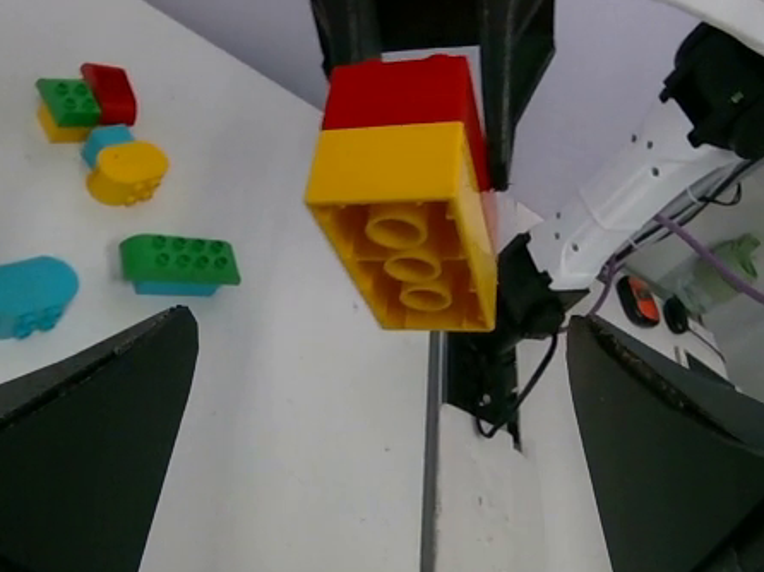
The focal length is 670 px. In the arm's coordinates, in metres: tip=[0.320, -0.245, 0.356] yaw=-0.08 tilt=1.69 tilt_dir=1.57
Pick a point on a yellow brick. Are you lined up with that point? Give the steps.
Yellow brick: at (394, 201)
Spot straight below the gripper: (378, 323)
Offset right in the picture ≈ -0.014 m, after correcting for the viewing angle (in raw pixels, the point is right of the landing spot)
Offset up in the picture ≈ 0.004 m
Picture right, in the arm's axes = (cos(yaw), sin(yaw)) = (cos(-0.08), sin(-0.08)) = (0.997, -0.080)
Picture up, in the arm's axes = (-sin(yaw), cos(yaw)) = (0.080, 0.997)
Move = offset right × picture right + offset up × picture up = -0.014 × (0.997, -0.080) + 0.004 × (0.080, 0.997) = (-0.014, 0.005) m
New position = tip + move = (0.320, -0.245) + (-0.014, 0.005) = (0.306, -0.240) m
Distance to move = √((-0.014)² + 0.005²) = 0.015 m
Lined up (within 0.02 m)? 0.015 < 0.02, so yes
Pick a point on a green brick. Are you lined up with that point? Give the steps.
Green brick: at (155, 257)
Spot straight below the gripper: (378, 323)
Offset right in the picture ≈ -0.022 m
Offset up in the picture ≈ 0.263 m
Picture right, in the arm's axes = (cos(yaw), sin(yaw)) = (cos(-0.08), sin(-0.08)) = (0.997, -0.080)
Picture up, in the arm's axes = (-sin(yaw), cos(yaw)) = (0.080, 0.997)
Move = offset right × picture right + offset up × picture up = -0.022 × (0.997, -0.080) + 0.263 × (0.080, 0.997) = (-0.001, 0.264) m
New position = tip + move = (0.320, -0.245) + (-0.001, 0.264) = (0.319, 0.019) m
Distance to move = √((-0.001)² + 0.264²) = 0.264 m
Lined up (within 0.02 m)? 0.264 ≥ 0.02, so no
